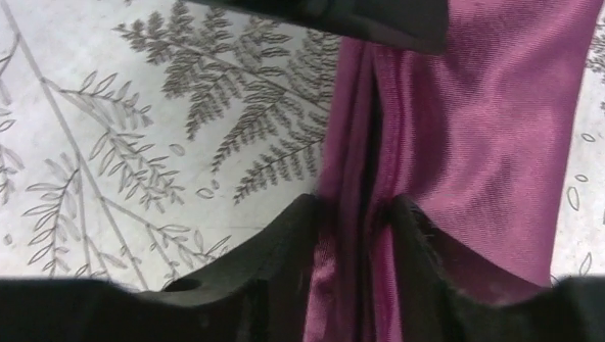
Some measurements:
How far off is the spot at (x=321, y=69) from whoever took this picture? 14.5 cm.
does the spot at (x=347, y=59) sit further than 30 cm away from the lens No.
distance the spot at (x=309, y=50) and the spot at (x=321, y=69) 0.7 cm.
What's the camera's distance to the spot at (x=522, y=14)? 13.9 cm.
